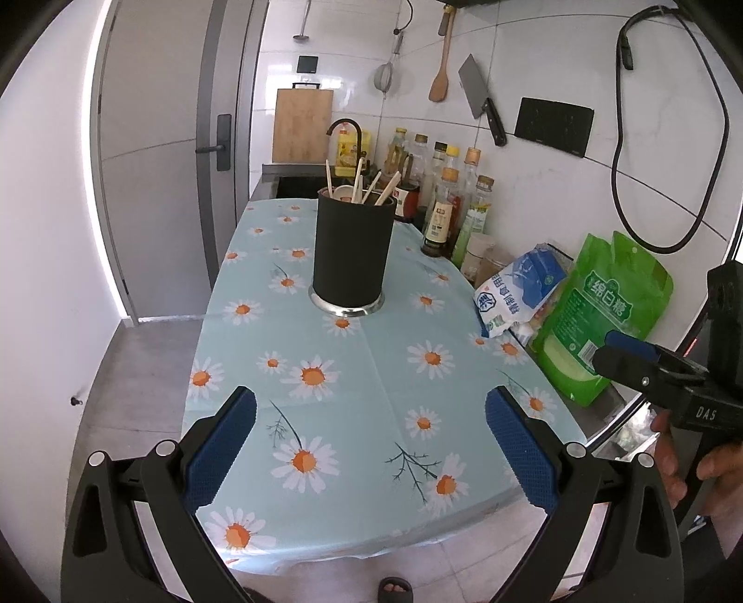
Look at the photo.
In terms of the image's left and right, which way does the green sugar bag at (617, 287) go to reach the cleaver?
left
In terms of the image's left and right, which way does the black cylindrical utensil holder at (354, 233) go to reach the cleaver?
right
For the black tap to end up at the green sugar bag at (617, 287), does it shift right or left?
right
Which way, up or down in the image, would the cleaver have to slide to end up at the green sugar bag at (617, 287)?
down
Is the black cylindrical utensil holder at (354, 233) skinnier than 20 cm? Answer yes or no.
yes
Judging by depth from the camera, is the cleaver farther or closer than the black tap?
closer
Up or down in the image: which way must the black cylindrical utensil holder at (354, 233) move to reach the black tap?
up
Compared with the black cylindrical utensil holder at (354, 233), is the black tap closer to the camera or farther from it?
farther
